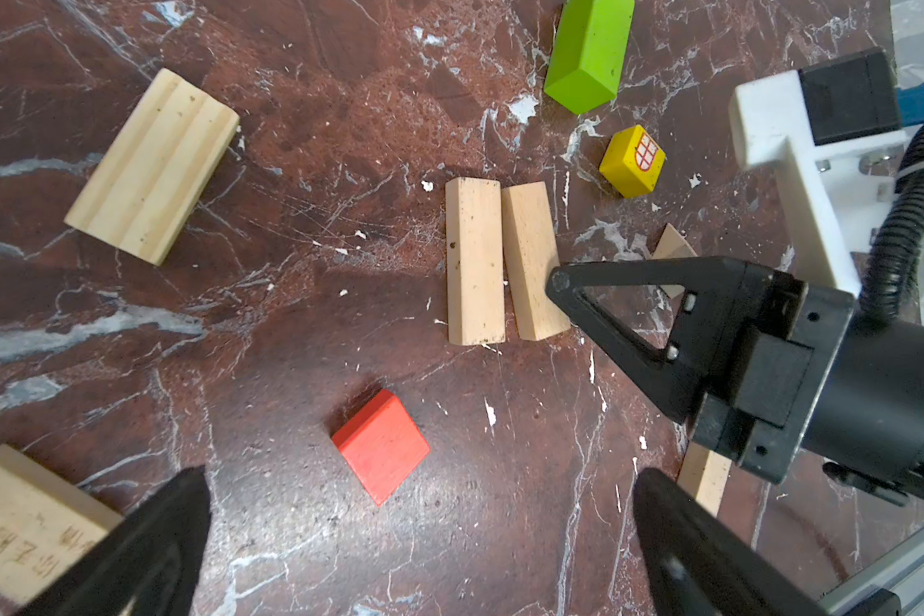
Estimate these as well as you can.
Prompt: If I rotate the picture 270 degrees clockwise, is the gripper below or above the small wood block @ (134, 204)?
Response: above

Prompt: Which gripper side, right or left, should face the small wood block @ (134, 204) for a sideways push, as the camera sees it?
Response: left

